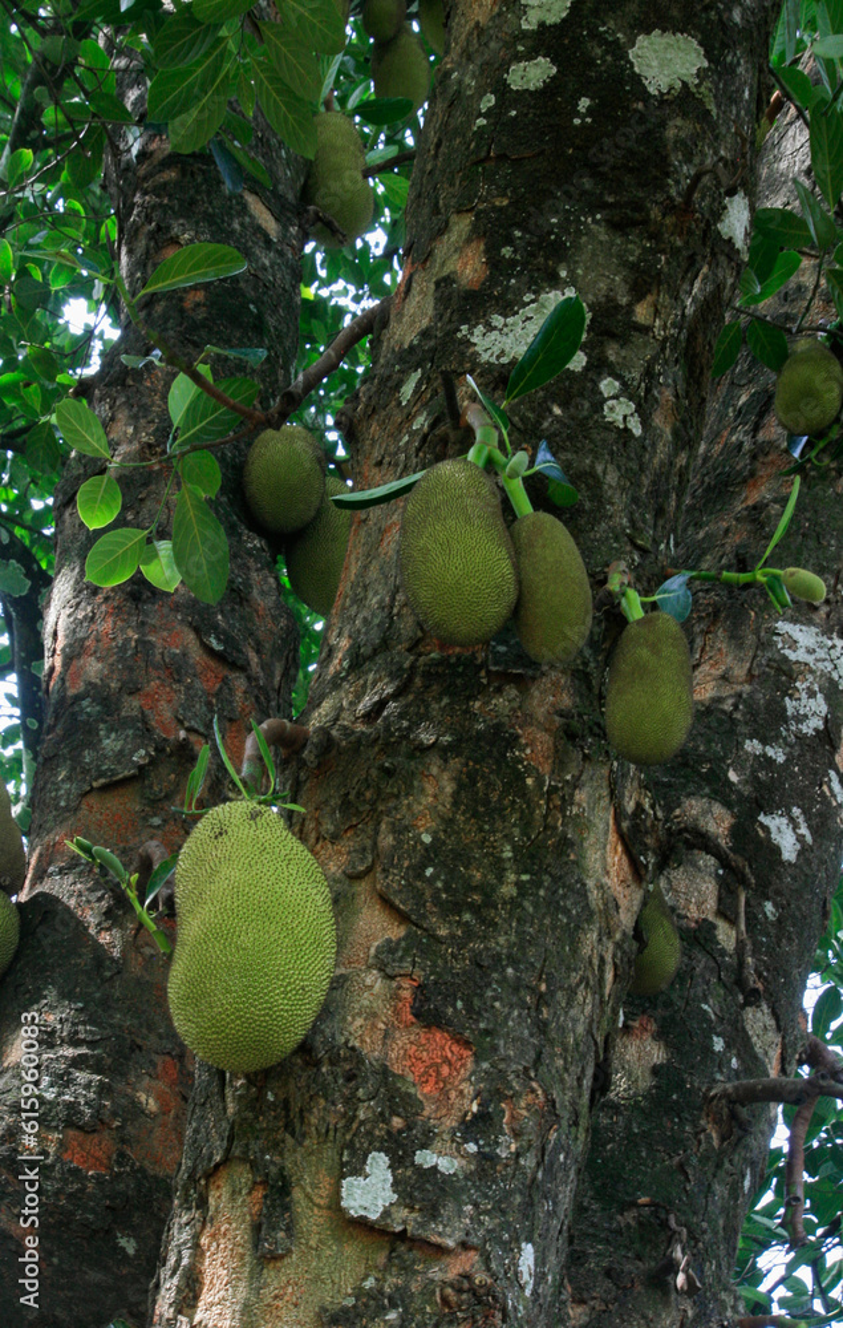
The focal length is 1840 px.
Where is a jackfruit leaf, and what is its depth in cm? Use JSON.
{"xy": [199, 546], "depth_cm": 214.0}
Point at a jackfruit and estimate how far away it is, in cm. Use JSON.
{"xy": [247, 938], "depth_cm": 167.2}
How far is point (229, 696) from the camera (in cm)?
253.4
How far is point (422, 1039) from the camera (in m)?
1.67
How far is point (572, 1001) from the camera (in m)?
1.74
